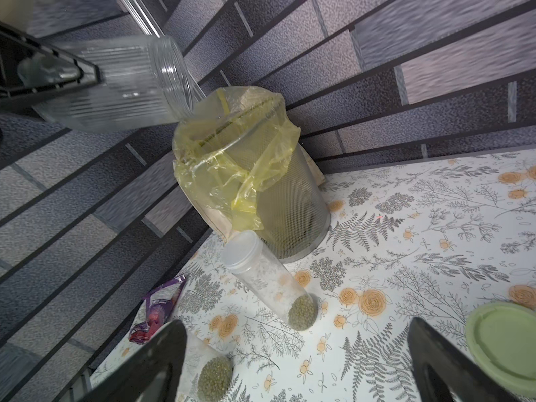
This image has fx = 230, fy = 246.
Suppose the picture is spun 180°: on which side of the jar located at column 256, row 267 does the pale green lid land, left or right? Format: JSON
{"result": "left"}

Seen from the camera, which direction should I sweep my arm to get from the jar over to the pale green lid: right or left? Format: JSON
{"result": "right"}

